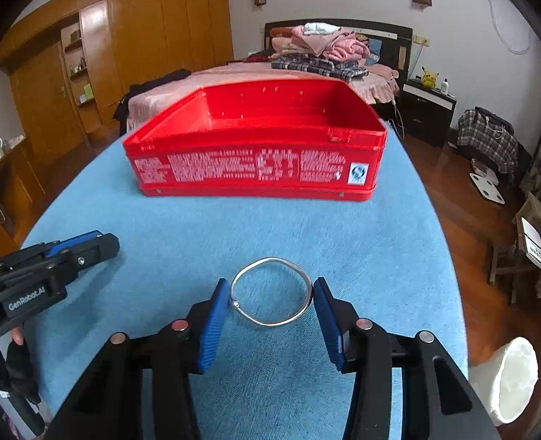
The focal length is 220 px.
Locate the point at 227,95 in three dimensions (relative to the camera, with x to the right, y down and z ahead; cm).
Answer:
(-7.5, -21.8, 33.2)

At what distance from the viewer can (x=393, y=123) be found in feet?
5.00

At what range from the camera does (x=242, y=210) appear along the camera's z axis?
7.43 inches

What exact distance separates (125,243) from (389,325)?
0.22m

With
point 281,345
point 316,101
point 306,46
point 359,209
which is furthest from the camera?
point 306,46

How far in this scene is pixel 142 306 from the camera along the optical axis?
128 mm

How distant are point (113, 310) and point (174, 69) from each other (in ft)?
11.52

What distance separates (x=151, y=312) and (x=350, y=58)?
1436 mm

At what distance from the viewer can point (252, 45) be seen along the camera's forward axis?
8.410 ft

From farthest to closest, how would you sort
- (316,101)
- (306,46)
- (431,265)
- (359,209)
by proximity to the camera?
(306,46), (316,101), (359,209), (431,265)

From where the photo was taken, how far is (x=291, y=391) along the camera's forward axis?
0.293 ft

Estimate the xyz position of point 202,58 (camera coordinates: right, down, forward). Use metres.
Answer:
(-1.060, -2.550, 2.632)

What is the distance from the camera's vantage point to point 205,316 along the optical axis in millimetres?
82

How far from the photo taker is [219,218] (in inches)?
7.28

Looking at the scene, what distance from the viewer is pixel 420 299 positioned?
11.7 cm

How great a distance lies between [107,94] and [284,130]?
3.26m

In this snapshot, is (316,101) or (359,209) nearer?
(359,209)

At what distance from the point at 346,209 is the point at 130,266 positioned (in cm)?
19.1

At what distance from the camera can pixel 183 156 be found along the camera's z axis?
17.5cm

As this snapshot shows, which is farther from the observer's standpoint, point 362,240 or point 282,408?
point 362,240

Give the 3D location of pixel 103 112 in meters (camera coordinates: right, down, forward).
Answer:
(-2.248, -1.478, 2.038)

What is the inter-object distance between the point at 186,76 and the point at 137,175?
1.87 m
